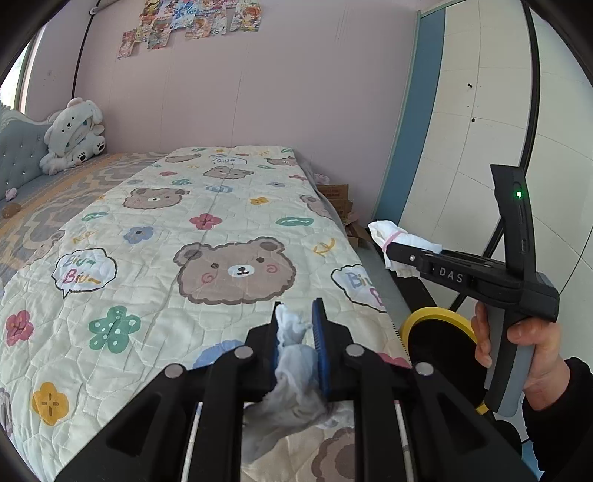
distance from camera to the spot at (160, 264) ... 37.4cm
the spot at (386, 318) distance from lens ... 36.6cm
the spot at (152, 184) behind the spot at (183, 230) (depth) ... 25.2cm
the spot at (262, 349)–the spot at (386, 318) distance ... 34.0cm
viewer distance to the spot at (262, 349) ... 8.3cm
